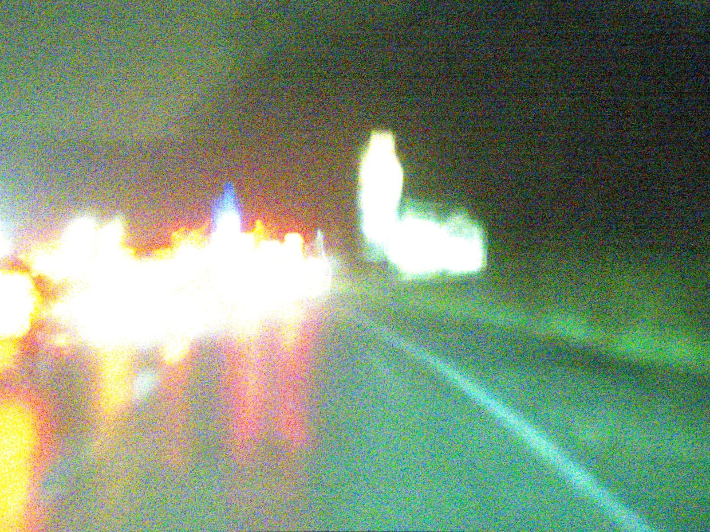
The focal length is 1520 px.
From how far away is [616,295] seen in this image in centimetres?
2805

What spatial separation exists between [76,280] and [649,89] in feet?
95.5

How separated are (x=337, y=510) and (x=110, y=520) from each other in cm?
127

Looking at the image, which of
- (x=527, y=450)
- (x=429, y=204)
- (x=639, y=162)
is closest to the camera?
(x=527, y=450)

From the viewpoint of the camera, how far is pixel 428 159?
1632 inches

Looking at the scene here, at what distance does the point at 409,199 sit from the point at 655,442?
96.9 feet

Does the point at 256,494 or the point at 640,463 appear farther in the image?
the point at 640,463

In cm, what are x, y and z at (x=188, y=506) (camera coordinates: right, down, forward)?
(-97, 140, 891)

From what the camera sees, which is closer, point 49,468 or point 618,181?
point 49,468

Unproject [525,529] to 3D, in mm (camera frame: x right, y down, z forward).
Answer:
(916, 1410, 8196)

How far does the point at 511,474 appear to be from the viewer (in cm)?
1008

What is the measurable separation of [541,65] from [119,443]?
5074cm

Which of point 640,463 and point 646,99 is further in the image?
point 646,99

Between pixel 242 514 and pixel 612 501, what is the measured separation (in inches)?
91.0

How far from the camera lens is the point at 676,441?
1221cm

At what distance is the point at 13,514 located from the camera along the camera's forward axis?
871cm

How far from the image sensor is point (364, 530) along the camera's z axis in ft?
26.3

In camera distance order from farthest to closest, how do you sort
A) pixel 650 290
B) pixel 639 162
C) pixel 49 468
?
pixel 639 162 > pixel 650 290 > pixel 49 468

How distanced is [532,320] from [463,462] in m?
21.9

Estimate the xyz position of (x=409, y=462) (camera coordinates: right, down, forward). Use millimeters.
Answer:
(374, 1344, 10472)

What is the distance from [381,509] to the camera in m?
9.01

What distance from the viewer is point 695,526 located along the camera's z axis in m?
8.48

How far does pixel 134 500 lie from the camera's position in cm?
918
